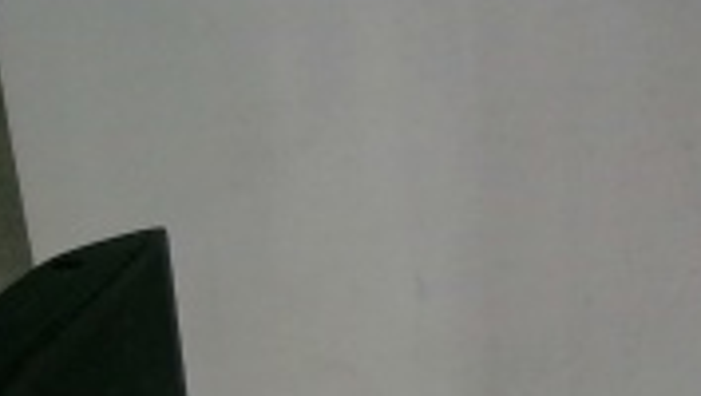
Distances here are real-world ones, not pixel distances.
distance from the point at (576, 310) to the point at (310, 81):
10.9 centimeters
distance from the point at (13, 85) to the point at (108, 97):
2.7 centimeters
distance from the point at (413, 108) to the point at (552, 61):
4.5 centimeters
